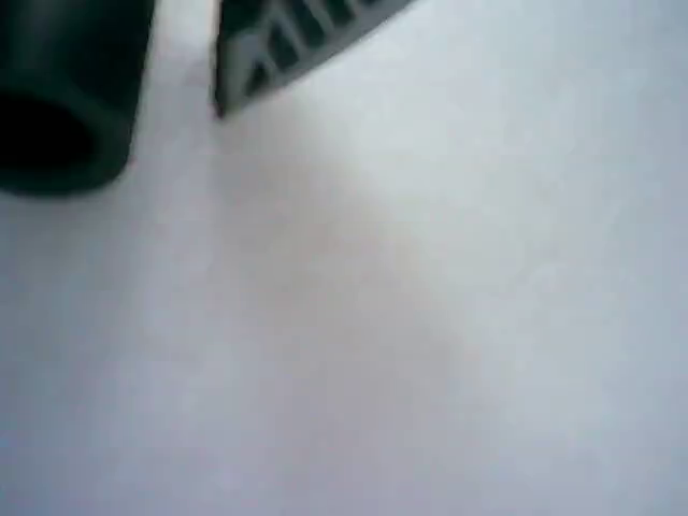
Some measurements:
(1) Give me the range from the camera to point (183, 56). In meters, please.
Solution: 0.108 m
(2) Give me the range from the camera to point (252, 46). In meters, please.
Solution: 0.079 m
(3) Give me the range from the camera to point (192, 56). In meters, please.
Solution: 0.108 m
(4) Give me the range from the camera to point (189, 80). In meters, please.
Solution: 0.110 m
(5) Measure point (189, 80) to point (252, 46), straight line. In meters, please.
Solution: 0.036 m
